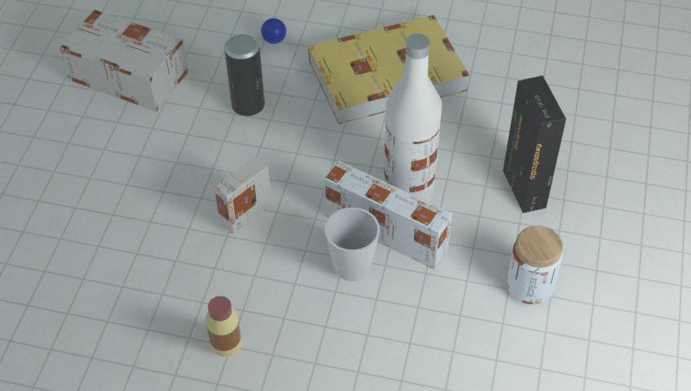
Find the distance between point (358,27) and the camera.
About 1.86m.
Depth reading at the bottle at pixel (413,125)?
1.47m or so.
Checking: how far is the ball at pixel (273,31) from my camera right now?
Somewhere near 1.80m.
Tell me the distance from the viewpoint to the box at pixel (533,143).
I'd say 1.50m.
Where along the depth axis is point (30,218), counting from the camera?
1.60m from the camera.
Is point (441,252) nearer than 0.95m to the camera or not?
no
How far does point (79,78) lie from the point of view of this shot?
About 1.76m.
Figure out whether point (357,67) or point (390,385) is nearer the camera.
Point (390,385) is closest.
